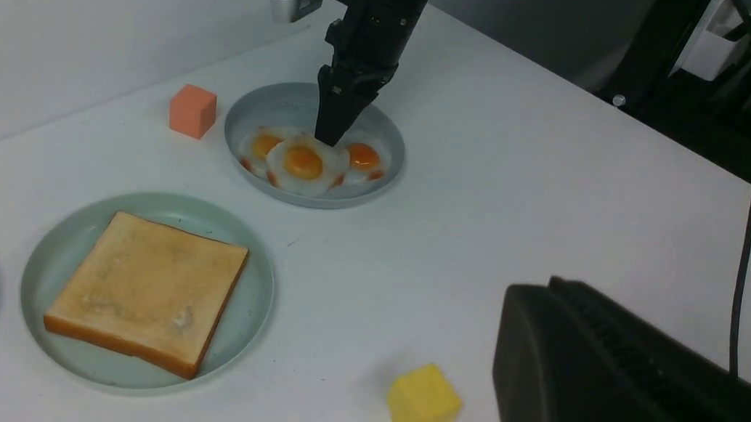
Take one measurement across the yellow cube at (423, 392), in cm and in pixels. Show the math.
True size ~ 4.8 cm
Opposite edges: (387, 392), (457, 392)
Size in pixels = 457 - 387 = 70 px
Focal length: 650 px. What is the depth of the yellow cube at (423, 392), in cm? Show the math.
Distance from the camera = focal length * true size / size in pixels = 650 * 4.8 / 70 = 44.6 cm
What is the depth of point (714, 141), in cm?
87.7
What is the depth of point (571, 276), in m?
0.600
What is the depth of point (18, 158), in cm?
61.3
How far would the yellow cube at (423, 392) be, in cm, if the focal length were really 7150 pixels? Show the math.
Distance from the camera = focal length * true size / size in pixels = 7150 * 4.8 / 70 = 490.3 cm
